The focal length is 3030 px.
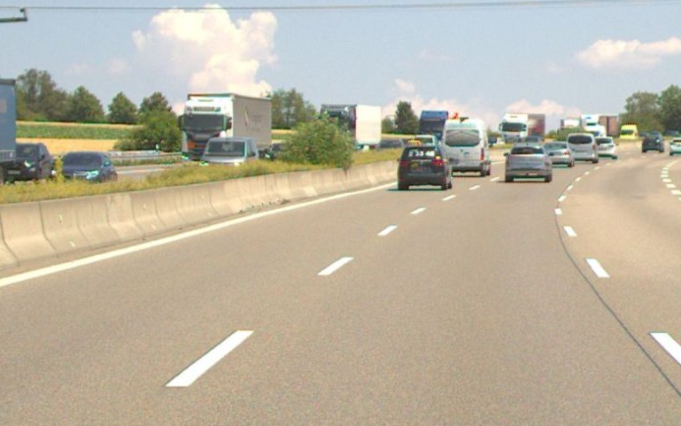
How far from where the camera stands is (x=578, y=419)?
698 inches

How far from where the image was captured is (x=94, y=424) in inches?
685

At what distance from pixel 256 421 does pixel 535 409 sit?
189cm

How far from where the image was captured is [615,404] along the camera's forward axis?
741 inches

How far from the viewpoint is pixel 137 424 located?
56.8 ft

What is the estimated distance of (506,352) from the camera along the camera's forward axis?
2368 centimetres

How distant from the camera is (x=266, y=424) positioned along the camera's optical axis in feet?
56.3

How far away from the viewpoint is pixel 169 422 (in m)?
17.4

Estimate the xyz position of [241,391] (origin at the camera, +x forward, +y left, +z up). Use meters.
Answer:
(19.80, 0.64, -1.15)

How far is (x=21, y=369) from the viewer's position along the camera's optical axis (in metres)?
21.4

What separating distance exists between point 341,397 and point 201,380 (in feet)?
5.38

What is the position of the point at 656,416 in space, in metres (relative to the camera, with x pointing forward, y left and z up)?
(18.06, -1.88, -1.21)

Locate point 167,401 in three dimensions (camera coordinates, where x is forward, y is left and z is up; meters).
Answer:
(18.89, 1.07, -1.16)

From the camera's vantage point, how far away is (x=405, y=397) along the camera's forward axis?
19.2 m

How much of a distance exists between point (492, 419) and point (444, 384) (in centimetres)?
234
